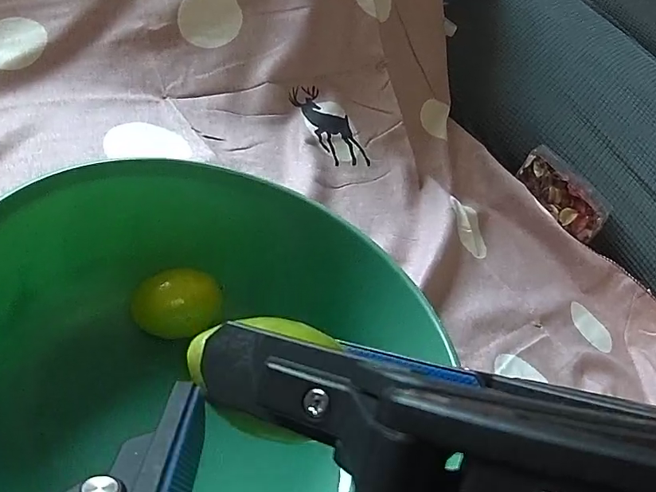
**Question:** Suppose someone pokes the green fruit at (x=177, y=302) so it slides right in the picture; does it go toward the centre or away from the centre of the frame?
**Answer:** toward the centre

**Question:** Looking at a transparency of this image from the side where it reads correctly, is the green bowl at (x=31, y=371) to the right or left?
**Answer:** left

